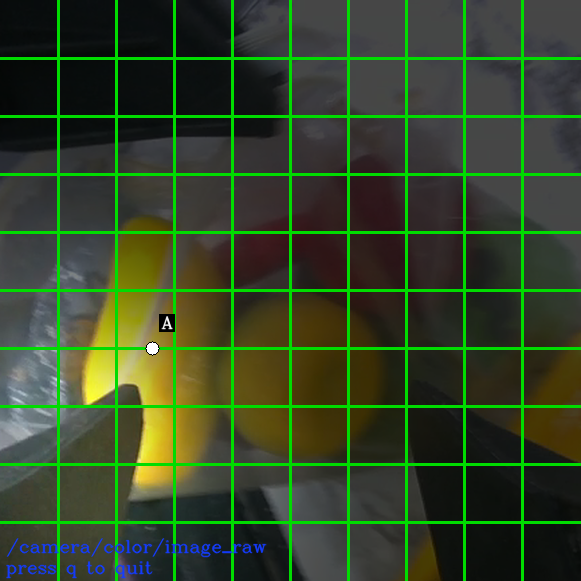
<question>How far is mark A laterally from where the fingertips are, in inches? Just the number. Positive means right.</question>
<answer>-2</answer>
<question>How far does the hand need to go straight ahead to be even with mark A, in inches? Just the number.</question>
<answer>2</answer>
